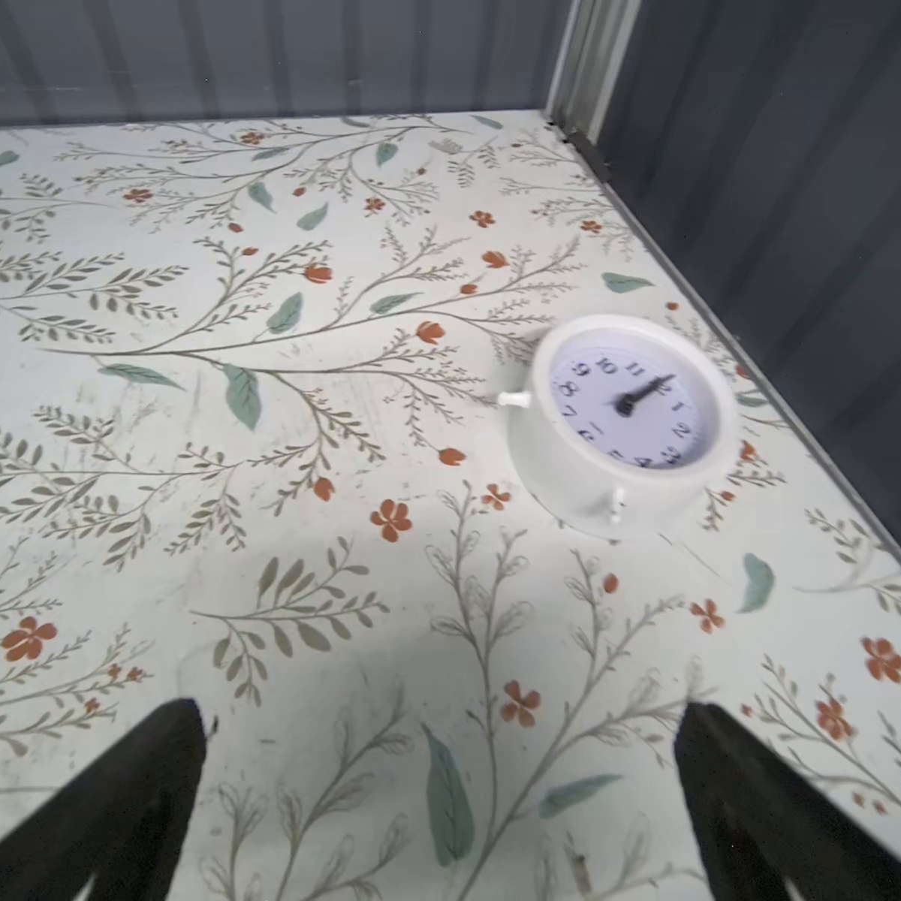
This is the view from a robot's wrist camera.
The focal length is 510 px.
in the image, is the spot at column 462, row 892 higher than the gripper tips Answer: No.
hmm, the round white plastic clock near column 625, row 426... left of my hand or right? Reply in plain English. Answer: To bring the tool in line with the round white plastic clock near column 625, row 426, nudge it right.
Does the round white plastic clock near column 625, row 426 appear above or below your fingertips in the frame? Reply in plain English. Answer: The round white plastic clock near column 625, row 426 appears above the fingertips in the frame.
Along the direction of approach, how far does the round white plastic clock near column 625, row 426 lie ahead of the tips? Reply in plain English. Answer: For the fingertips to be even with the round white plastic clock near column 625, row 426, the arm must advance 12.5 cm.
